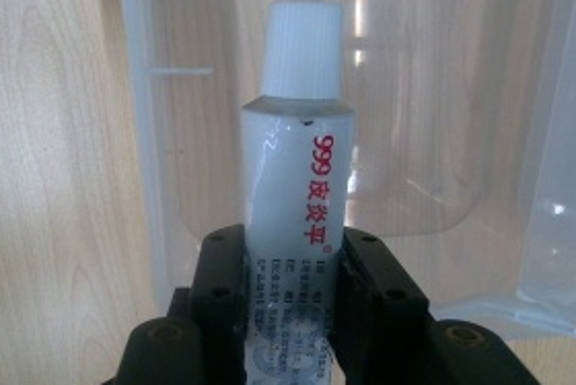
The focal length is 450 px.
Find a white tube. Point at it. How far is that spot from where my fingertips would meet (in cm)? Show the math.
Where the fingertips would meet: pixel (279, 270), depth ~ 11.2 cm
White tube: pixel (297, 204), depth ~ 8.6 cm
Ahead = object depth - fingertip depth = 8.6 - 11.2 = -2.6 cm
Right of the fingertips ~ 0.1 cm
Down from the fingertips ~ -1.4 cm
Distance = sqrt(ahead**2 + right**2 + down**2) = sqrt((-2.6)**2 + 0.1**2 + (-1.4)**2) = 3.0 cm
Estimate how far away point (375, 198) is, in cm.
25.4
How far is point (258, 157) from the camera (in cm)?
8.5
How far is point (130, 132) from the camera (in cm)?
22.5
